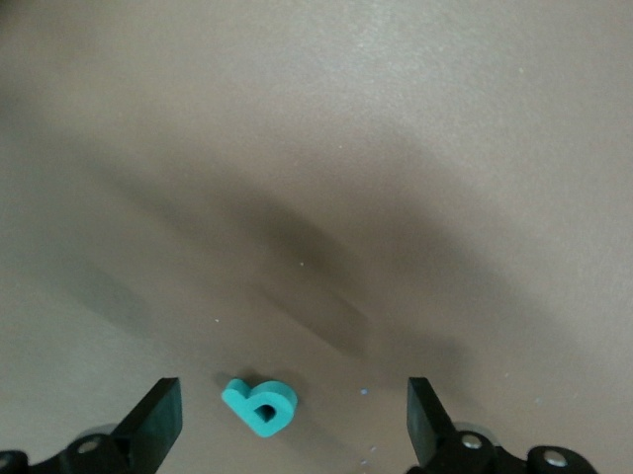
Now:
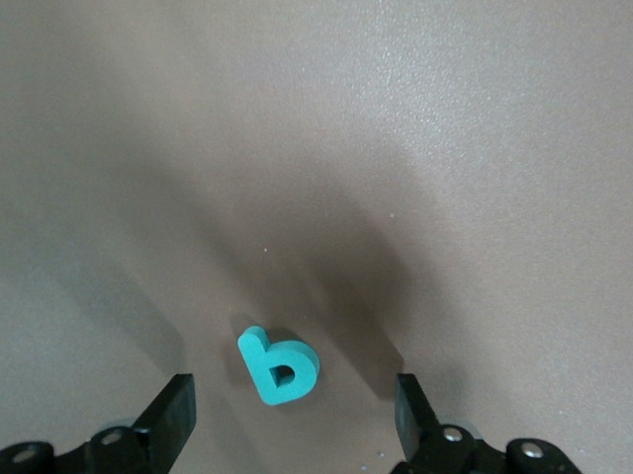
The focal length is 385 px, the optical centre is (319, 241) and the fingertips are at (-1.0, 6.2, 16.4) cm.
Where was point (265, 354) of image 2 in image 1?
[246, 400]
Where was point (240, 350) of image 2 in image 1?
[225, 401]
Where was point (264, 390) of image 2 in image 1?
[254, 425]
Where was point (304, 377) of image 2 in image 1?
[283, 411]
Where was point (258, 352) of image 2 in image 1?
[240, 399]
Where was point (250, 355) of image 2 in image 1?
[234, 403]
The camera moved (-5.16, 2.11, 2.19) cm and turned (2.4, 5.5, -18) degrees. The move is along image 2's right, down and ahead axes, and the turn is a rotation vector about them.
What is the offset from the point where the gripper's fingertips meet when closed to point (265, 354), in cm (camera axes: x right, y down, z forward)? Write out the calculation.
Same point in image 1: (246, 400)
Lens distortion: small
With the camera's turn undone = (246, 400) rotated by (-2.4, -5.5, 18) degrees = (155, 386)
Parallax in x = 155 - 265 = -110 px
Pixels from centre = 155 - 319 = -164 px
Depth = (focal length * move right - pixels from centre * move ahead) / parallax = (385 * (-5.16) - (-164) * 2.19) / (-110) = (-1986.6 - (-359.16)) / (-110) = -1627.44 / (-110) = 14.8 cm
Right of the camera = (x - centre x) * depth / focal length = (265 - 319) * 14.8 / 385 = -2.1 cm
Down from the camera = (y - centre y) * depth / focal length = (354 - 241) * 14.8 / 385 = 4.3 cm
From the fingertips = (right, down, depth) - fingertips = (-2.1, 4.3, 14.8) - (-1.0, 6.2, 16.4) = (-1.1, -1.9, -1.6) cm
Between the fingers? no
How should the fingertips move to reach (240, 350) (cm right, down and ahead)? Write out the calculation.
Same point in image 1: (225, 401)
Lens distortion: small
With the camera's turn undone = (225, 401) rotated by (-2.4, -5.5, 18) degrees = (133, 381)
Parallax in x = 133 - 240 = -107 px
Pixels from centre = 133 - 319 = -186 px
Depth = (focal length * move right - pixels from centre * move ahead) / parallax = (385 * (-5.16) - (-186) * 2.19) / (-107) = (-1986.6 - (-407.34)) / (-107) = -1579.26 / (-107) = 14.8 cm
Right of the camera = (x - centre x) * depth / focal length = (240 - 319) * 14.8 / 385 = -3.0 cm
Down from the camera = (y - centre y) * depth / focal length = (350 - 241) * 14.8 / 385 = 4.2 cm
From the fingertips = (right, down, depth) - fingertips = (-3.0, 4.2, 14.8) - (-1.0, 6.2, 16.4) = (-2.0, -2.0, -1.6) cm
Between the fingers? no
